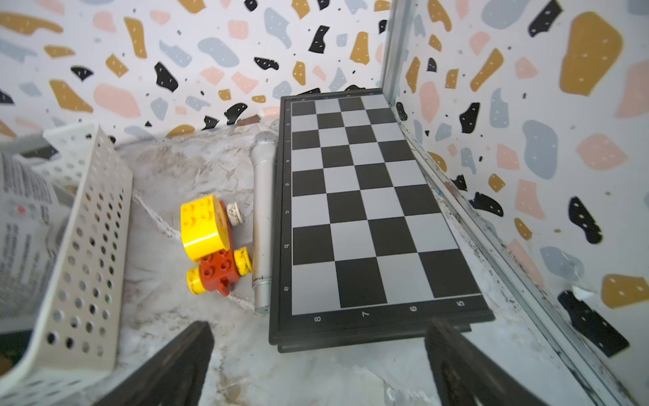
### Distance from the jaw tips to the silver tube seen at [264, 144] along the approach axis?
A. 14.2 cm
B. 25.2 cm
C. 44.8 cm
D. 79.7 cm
B

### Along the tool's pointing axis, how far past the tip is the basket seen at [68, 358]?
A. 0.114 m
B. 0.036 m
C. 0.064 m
B

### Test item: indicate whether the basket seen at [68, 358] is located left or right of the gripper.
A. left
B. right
A

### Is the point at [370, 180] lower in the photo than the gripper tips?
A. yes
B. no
B

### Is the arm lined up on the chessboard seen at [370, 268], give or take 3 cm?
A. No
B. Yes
A

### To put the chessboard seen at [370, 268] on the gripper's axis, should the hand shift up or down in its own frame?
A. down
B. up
A

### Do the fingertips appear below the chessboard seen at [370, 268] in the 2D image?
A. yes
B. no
A

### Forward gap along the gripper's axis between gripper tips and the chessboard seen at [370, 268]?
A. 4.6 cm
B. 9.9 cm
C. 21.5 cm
B

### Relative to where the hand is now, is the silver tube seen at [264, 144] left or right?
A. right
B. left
B

